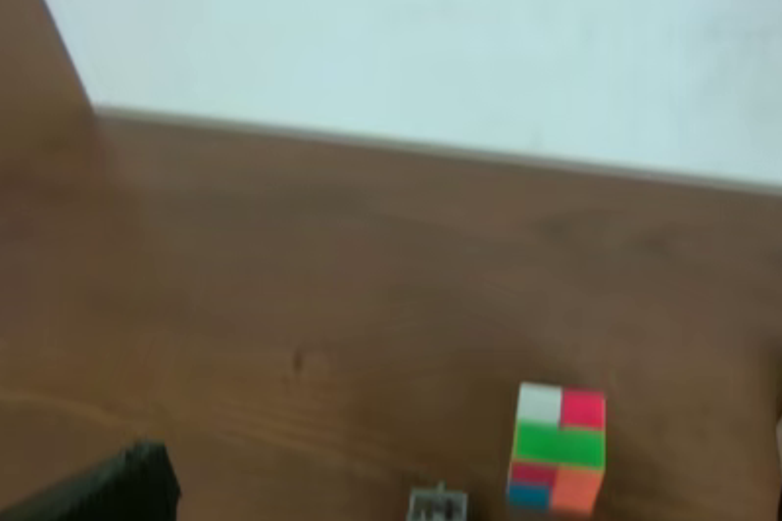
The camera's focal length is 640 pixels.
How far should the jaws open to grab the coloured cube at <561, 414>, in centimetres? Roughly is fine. 5 centimetres
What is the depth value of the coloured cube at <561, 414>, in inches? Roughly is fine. 14 inches
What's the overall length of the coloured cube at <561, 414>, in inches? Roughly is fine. 3 inches
